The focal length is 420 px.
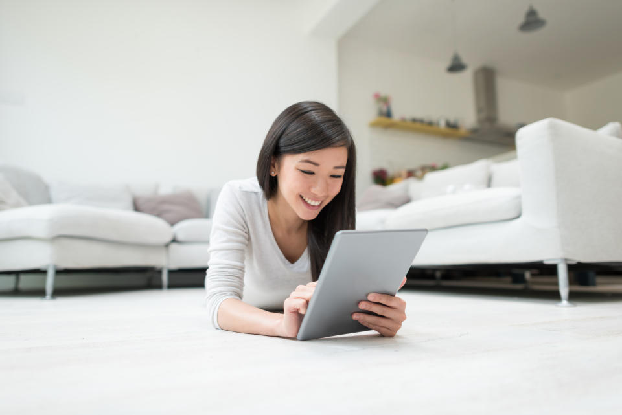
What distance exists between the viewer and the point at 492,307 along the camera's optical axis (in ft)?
5.03

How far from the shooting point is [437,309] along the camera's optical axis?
5.08ft

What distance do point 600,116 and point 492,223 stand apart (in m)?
6.55

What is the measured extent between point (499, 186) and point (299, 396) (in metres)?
2.72

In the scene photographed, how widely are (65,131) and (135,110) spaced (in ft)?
2.11

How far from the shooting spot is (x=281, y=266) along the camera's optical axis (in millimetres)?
1237

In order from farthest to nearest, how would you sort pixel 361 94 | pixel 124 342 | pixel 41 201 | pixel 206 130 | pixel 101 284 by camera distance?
1. pixel 361 94
2. pixel 206 130
3. pixel 101 284
4. pixel 41 201
5. pixel 124 342

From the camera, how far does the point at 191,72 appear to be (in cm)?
436

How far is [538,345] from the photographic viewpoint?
32.3 inches

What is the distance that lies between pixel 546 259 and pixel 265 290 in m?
1.10

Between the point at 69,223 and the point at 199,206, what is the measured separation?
1561mm

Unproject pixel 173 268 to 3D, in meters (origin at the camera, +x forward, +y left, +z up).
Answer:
(3.02, 1.00, -0.44)

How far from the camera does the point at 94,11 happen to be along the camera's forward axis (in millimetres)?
4035

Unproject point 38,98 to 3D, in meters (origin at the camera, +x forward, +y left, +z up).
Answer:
(3.72, 2.44, 0.98)

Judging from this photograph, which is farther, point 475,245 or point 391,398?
point 475,245

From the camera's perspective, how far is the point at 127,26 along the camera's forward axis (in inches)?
163

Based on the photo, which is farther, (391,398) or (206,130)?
(206,130)

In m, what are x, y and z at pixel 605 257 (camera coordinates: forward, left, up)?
(1.64, -1.16, -0.20)

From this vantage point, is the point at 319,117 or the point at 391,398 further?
the point at 319,117

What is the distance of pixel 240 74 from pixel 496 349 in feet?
14.2

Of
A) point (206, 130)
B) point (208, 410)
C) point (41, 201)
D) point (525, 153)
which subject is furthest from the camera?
point (206, 130)

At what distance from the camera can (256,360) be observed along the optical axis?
2.36 feet

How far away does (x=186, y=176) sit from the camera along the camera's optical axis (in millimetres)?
4211
